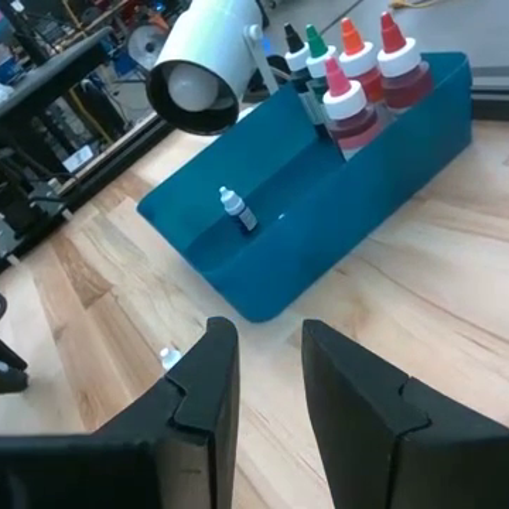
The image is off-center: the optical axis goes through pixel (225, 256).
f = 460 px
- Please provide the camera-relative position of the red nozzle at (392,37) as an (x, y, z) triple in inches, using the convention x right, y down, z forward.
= (4.5, -6.0, 12.4)
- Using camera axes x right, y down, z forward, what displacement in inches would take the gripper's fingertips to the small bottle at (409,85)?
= (4.6, -5.5, 8.3)
